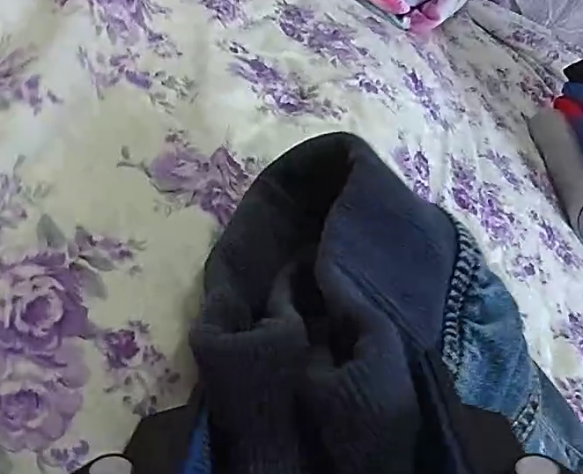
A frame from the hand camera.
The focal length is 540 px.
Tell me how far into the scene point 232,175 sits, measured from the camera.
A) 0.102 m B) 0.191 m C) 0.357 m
B
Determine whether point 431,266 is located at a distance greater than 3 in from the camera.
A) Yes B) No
A
